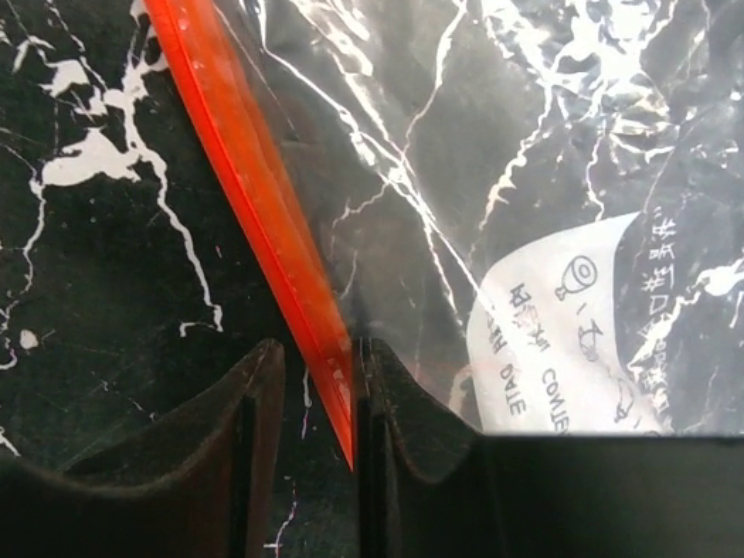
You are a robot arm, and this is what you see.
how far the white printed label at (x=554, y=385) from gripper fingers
2.8 inches, roughly.

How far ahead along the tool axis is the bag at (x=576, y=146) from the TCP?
About 1.3 inches, forward only.

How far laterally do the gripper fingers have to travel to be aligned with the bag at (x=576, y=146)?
Roughly 2.5 inches to the right.

